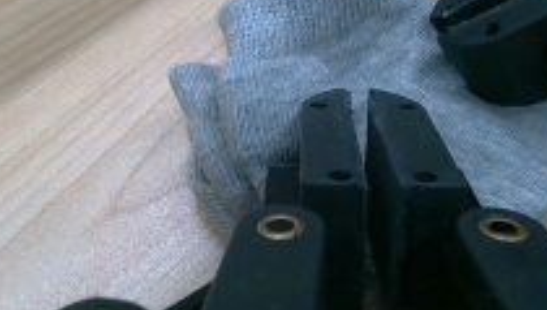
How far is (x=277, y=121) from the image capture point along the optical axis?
0.093m

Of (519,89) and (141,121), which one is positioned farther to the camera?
(141,121)

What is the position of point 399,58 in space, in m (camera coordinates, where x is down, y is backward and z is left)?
(-0.019, -0.108, -0.025)

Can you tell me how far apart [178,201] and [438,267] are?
6.8 cm

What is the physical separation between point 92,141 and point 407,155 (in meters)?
0.083

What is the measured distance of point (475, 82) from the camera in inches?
4.07

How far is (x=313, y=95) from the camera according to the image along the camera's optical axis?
0.321ft

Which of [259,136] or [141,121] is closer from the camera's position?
[259,136]

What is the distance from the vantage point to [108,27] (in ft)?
0.491

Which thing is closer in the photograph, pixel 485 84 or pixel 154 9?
pixel 485 84

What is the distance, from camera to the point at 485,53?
10.4 cm

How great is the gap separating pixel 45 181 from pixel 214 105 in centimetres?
5.1

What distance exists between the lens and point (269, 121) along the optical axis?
0.304 feet

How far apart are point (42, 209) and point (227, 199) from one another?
46 mm

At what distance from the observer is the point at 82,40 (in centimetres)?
14.7

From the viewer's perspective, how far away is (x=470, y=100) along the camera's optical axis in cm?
10.5

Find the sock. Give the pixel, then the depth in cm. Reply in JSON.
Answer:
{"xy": [363, 40], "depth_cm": 10.6}

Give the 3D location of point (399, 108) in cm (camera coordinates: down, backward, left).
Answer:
(-0.7, -8.7, -2.0)
